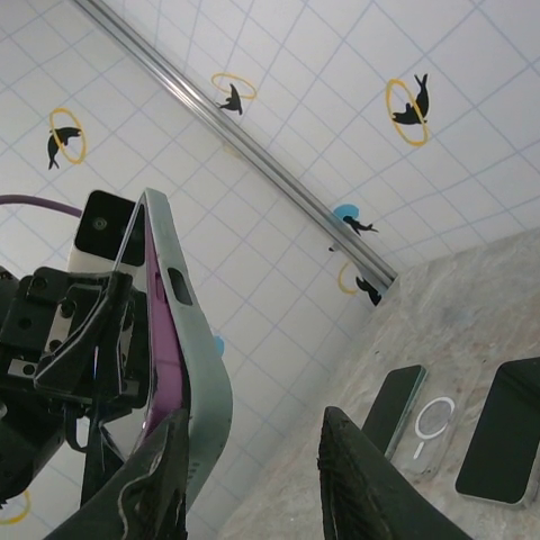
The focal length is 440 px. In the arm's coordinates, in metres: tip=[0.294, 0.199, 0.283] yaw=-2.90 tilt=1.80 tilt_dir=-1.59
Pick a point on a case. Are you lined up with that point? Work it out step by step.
Case: pixel (187, 338)
Going straight down, the gripper lands: below the image
Error right in the image ≈ -0.001 m
Error up in the image ≈ 0.024 m
Image right, in the arm's axes = (cos(yaw), sin(yaw)) = (cos(-2.90), sin(-2.90)) = (-0.971, -0.239)
Image up, in the arm's axes = (-sin(yaw), cos(yaw)) = (0.239, -0.971)
Move = error right × image right + error up × image up = -0.001 × (-0.971, -0.239) + 0.024 × (0.239, -0.971) = (0.007, -0.023) m
New position = tip + move = (0.294, 0.199) + (0.007, -0.023) = (0.301, 0.176) m
Distance to move = √(0.007² + (-0.023)²) = 0.024 m
Lined up (within 0.02 m)? 0.024 ≥ 0.02, so no
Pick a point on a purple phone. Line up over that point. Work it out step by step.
Purple phone: pixel (156, 338)
Going straight down, the gripper lands: below the image
Error right in the image ≈ -0.006 m
Error up in the image ≈ 0.022 m
Image right, in the arm's axes = (cos(yaw), sin(yaw)) = (cos(-2.90), sin(-2.90)) = (-0.971, -0.239)
Image up, in the arm's axes = (-sin(yaw), cos(yaw)) = (0.239, -0.971)
Move = error right × image right + error up × image up = -0.006 × (-0.971, -0.239) + 0.022 × (0.239, -0.971) = (0.011, -0.020) m
New position = tip + move = (0.294, 0.199) + (0.011, -0.020) = (0.305, 0.179) m
Distance to move = √(0.011² + (-0.020)²) = 0.023 m
Already lined up (within 0.02 m)? 0.023 ≥ 0.02, so no
